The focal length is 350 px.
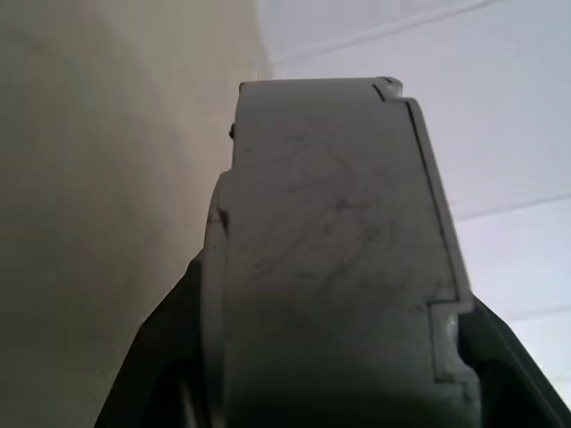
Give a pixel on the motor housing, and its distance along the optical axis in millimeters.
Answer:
(330, 251), 60 millimeters

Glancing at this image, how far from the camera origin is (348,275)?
0.192 feet

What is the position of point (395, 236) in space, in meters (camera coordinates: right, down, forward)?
(0.018, 0.004, 0.061)

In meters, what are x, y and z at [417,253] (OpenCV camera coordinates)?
(0.022, 0.007, 0.060)

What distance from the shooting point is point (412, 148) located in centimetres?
6.9

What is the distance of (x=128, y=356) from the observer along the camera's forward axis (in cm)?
6.3

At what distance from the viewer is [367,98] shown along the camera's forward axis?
7.7 cm

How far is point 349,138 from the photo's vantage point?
7.0cm

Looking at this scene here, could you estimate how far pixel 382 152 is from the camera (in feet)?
0.223

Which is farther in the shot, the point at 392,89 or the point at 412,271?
the point at 392,89

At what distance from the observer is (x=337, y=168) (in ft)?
0.219

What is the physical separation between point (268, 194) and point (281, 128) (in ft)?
0.053

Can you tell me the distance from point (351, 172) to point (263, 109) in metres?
0.024

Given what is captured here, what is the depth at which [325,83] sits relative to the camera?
0.271 feet

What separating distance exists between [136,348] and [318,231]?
0.128 ft
